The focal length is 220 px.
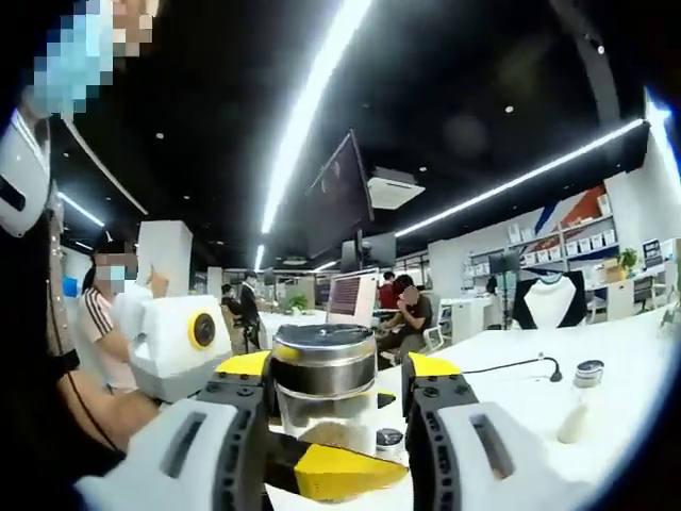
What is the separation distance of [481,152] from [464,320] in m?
2.424

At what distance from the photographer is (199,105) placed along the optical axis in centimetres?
150.9

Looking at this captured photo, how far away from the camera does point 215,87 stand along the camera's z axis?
135.8cm

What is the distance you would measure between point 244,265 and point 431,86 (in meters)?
5.402

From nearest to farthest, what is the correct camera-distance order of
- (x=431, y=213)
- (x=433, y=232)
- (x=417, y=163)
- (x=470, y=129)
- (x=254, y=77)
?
1. (x=254, y=77)
2. (x=470, y=129)
3. (x=417, y=163)
4. (x=431, y=213)
5. (x=433, y=232)

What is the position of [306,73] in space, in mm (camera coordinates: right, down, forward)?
(-256, -1520, 1423)

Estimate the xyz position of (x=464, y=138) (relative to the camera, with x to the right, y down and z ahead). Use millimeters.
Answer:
(1561, -1422, 2166)

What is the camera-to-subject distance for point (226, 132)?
1.982 metres

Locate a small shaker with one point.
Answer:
(580, 399)

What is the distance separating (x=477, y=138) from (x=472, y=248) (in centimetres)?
359.9

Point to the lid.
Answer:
(325,360)

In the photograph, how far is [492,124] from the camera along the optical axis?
5.925ft

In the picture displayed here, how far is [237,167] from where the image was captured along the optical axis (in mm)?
2674

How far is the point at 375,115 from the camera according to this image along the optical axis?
6.448ft

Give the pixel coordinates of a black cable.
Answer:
(511,367)

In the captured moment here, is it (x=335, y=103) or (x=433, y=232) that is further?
(x=433, y=232)

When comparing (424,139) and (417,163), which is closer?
(424,139)

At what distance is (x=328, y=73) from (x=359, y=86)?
45.4 cm

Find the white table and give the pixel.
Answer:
[511, 394]

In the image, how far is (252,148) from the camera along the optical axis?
2.343 metres

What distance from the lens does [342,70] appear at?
4.632 feet
